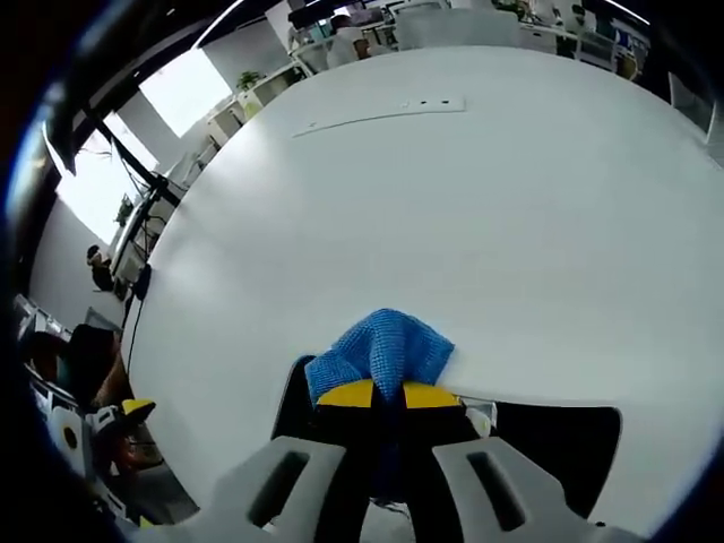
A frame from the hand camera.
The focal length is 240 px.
From the viewpoint of this photo, the surface at (190,263) is 293 millimetres away.
The surface at (303,218) lies at a distance from the surface at (386,95) of about 301 millimetres.
Measured from the camera, the surface at (386,95) is 340 millimetres away.
The Euclidean distance from the surface at (190,263) to the surface at (534,257) measures 433 millimetres.
Checking the surface at (234,129) against the surface at (534,257), the farther from the camera turns out to be the surface at (234,129).
Depth-wise, of the surface at (317,292) and the surface at (303,218), the nearer is the surface at (317,292).
